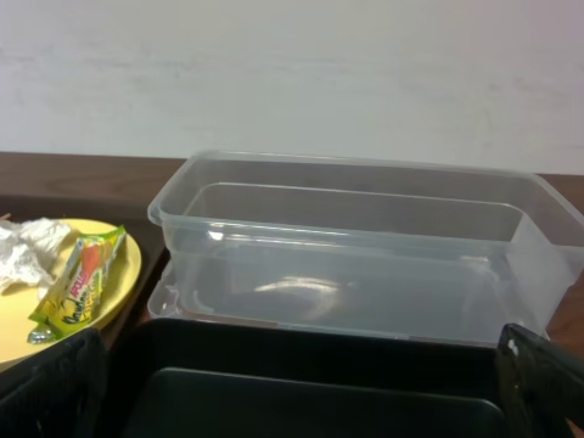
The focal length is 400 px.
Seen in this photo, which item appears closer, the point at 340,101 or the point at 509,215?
the point at 509,215

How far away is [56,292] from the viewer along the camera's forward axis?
32.1cm

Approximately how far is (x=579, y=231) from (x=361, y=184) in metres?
0.176

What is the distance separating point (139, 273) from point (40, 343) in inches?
3.48

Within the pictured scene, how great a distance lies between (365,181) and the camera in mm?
377

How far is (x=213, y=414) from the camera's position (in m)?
0.255

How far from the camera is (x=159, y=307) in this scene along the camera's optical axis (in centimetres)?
33.2

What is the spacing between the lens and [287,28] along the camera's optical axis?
518mm

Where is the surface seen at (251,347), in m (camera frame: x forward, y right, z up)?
(0.275, -0.028, -0.089)

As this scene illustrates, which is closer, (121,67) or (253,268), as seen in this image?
(253,268)

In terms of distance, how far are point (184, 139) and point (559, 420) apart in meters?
0.594

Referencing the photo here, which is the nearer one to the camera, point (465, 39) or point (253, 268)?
point (253, 268)

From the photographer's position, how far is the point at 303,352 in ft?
0.895

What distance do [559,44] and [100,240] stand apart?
0.612 metres

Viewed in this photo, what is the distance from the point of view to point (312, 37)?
52.3 cm

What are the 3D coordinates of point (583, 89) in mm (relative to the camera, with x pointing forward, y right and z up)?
(544, 407, 181)

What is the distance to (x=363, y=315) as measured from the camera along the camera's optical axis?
12.21 inches

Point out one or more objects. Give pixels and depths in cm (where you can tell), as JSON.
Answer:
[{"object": "black tray", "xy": [321, 389], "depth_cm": 27.3}, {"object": "clear tub", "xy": [376, 248]}]
